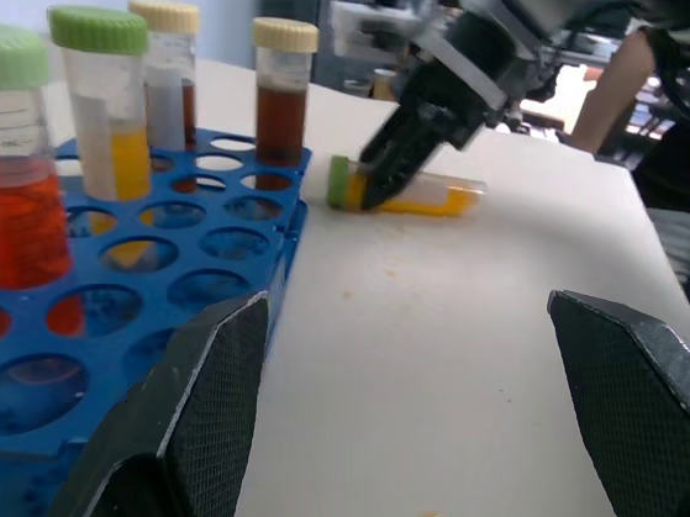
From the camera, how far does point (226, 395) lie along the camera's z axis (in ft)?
0.252

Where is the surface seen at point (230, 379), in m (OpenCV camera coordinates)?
(-0.018, 0.019, 0.078)

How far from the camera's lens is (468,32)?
276mm

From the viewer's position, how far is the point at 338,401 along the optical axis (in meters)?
0.193

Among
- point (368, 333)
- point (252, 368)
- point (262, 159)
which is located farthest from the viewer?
point (262, 159)

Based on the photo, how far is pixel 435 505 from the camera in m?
0.159

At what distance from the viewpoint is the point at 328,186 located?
1.103ft

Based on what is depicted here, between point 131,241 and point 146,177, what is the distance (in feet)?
0.140

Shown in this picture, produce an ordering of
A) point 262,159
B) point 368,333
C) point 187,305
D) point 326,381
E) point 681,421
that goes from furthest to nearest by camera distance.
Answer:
point 262,159 > point 368,333 > point 326,381 > point 187,305 > point 681,421

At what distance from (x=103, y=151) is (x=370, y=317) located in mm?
142

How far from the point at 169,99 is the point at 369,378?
0.185 meters

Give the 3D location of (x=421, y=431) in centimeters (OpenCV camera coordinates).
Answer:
(3.0, 6.7, 18.5)

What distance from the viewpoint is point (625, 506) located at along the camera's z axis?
7.0cm

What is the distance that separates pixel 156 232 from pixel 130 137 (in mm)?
45

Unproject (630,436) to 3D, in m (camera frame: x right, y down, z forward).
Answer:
(0.042, 0.026, 0.069)

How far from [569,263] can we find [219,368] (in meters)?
0.306

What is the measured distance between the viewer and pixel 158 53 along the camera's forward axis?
255 millimetres

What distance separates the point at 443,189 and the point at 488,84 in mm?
81

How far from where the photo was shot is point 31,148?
0.146 metres

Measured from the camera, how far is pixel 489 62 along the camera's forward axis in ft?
0.913

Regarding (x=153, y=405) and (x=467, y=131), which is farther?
(x=467, y=131)

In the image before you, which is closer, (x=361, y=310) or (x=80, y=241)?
(x=80, y=241)

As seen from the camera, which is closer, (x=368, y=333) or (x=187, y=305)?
(x=187, y=305)
